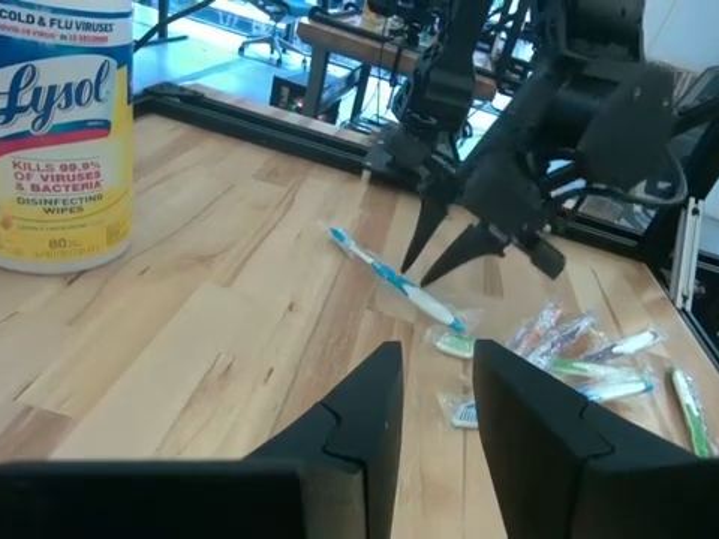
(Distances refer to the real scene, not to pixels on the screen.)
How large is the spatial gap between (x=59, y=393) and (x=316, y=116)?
1.75 metres

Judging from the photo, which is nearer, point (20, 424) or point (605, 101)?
point (20, 424)

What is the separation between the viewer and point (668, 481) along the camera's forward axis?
0.04m

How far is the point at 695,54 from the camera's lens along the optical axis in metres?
3.69

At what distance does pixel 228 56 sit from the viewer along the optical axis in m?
4.31

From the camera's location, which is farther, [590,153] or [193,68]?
[193,68]

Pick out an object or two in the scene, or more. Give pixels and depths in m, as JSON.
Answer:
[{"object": "blue-and-white toothbrush", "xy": [388, 276], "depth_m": 0.462}]

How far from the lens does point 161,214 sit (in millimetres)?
471

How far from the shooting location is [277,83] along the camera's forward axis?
2.44 m

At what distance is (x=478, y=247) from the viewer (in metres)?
0.40

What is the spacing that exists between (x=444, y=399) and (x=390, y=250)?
0.669ft

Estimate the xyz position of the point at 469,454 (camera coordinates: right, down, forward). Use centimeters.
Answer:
(7.2, 12.1, 31.0)

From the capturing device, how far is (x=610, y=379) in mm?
393

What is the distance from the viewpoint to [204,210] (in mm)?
495

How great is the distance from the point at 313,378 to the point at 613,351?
28.5cm

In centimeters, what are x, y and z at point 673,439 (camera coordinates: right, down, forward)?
(25.0, 13.5, 36.2)

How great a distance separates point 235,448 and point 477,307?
0.27 m

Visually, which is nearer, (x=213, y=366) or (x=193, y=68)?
(x=213, y=366)
